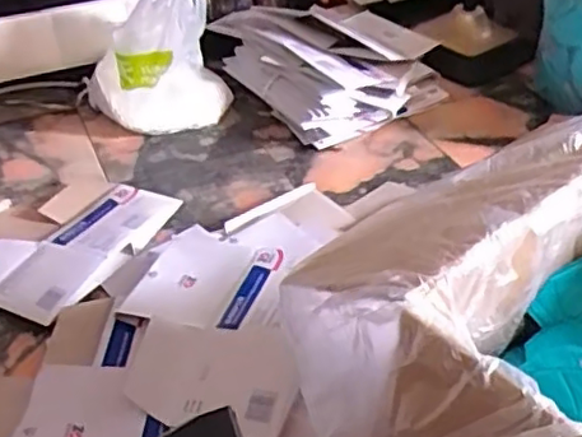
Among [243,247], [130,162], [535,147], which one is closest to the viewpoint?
[535,147]

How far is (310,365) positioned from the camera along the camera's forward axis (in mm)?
733

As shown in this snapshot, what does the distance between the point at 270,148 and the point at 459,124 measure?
49.8cm

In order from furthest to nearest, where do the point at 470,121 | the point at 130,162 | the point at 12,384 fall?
the point at 470,121 → the point at 130,162 → the point at 12,384

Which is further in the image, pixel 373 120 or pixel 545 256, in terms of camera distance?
pixel 373 120

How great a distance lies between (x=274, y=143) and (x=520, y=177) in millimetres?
1018

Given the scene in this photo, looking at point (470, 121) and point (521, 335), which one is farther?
point (470, 121)

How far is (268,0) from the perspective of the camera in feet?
7.062

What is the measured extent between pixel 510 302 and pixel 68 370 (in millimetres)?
737

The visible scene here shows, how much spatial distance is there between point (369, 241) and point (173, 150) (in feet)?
3.359

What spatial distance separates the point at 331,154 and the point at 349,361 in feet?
3.642

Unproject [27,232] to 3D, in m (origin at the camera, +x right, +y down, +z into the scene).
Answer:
(-0.547, 0.029, 1.522)

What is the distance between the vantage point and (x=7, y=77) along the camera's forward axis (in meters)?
1.840

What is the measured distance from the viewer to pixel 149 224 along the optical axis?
1.533 m

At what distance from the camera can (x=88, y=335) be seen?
1303mm

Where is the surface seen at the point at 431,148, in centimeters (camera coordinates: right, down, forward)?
(33.4, -16.7, 179.0)

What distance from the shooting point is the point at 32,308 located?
134.7cm

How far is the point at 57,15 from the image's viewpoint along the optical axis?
1797 millimetres

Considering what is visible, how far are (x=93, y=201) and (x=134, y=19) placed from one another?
1.691ft

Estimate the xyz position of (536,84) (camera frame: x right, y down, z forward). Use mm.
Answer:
(628, -341, 1930)

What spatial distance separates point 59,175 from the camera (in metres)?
1.678

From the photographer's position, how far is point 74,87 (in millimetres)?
1912

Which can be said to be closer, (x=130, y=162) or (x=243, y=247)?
(x=243, y=247)
